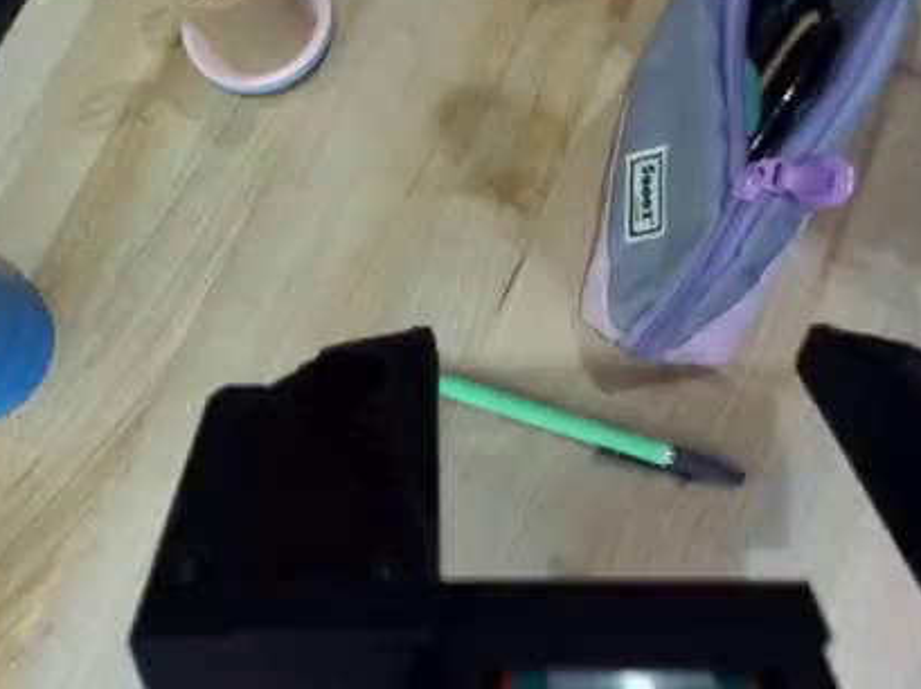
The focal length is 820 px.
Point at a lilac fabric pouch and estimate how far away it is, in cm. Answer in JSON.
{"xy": [705, 212], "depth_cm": 30.6}
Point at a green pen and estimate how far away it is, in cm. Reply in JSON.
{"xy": [681, 462], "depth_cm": 36.3}
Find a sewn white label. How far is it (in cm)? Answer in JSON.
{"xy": [647, 163], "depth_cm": 35.0}
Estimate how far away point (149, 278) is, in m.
0.416
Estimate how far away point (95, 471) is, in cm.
39.5
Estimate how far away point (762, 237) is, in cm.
30.0
